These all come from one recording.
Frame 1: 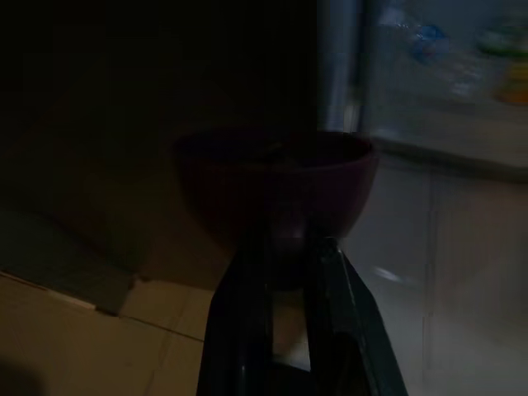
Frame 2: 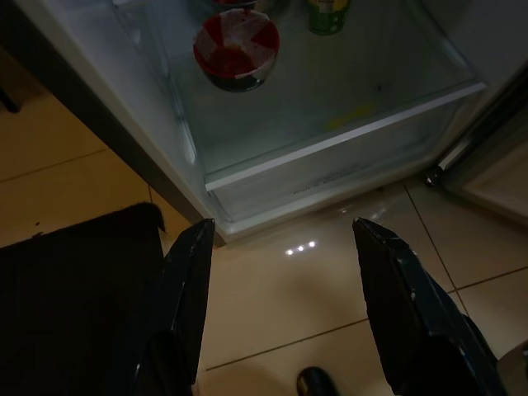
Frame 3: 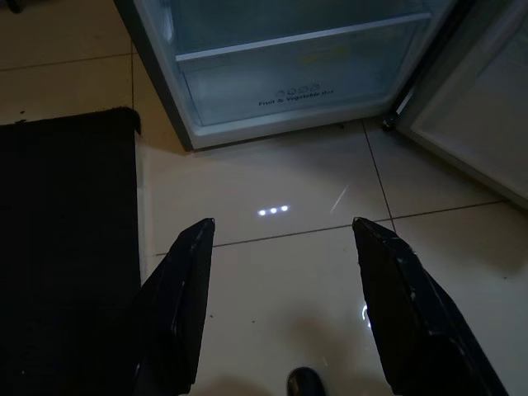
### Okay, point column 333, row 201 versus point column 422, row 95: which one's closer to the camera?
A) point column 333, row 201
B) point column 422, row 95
B)

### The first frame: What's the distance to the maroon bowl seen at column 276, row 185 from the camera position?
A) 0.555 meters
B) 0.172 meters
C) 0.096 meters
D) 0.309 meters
C)

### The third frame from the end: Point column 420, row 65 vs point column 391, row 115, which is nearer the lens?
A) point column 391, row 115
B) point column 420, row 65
B)

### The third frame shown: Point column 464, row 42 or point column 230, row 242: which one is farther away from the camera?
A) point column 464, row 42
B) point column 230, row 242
B)

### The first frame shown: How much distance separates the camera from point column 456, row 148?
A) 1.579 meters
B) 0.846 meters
B)

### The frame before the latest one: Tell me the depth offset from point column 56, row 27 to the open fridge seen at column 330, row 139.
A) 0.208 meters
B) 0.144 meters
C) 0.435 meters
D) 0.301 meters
D)

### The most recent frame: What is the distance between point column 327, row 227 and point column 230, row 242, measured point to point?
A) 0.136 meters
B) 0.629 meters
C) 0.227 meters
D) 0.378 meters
C)

